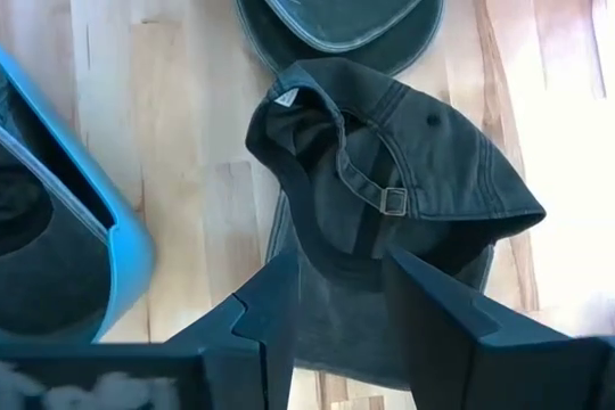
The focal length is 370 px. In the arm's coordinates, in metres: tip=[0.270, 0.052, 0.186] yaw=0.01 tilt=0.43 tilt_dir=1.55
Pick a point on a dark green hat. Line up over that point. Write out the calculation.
Dark green hat: at (408, 216)
Going straight down, the gripper lands at: (324, 246)
Gap right in the picture ≈ 0.067 m
Gap up in the picture ≈ 0.023 m
Picture right, in the arm's axes = (cos(yaw), sin(yaw)) = (cos(0.01), sin(0.01)) = (1.000, 0.010)
Picture up, in the arm's axes = (-sin(yaw), cos(yaw)) = (-0.010, 1.000)
Move = gap right * picture right + gap up * picture up = 0.067 * (1.000, 0.010) + 0.023 * (-0.010, 1.000) = (0.067, 0.024) m
Goal = tip + move = (0.270, 0.052) + (0.067, 0.024) = (0.337, 0.076) m
Length of the move = sqrt(0.067^2 + 0.024^2) = 0.071 m
Lined up before moving (within 0.02 m)? 0.071 >= 0.02, so no
